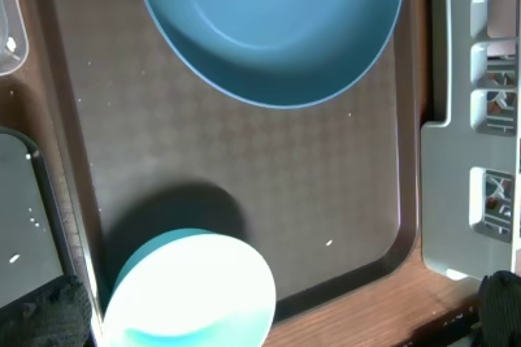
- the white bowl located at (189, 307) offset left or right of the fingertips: left 7.3 cm
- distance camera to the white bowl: 33.5 cm
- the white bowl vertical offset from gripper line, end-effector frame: down 19.0 cm
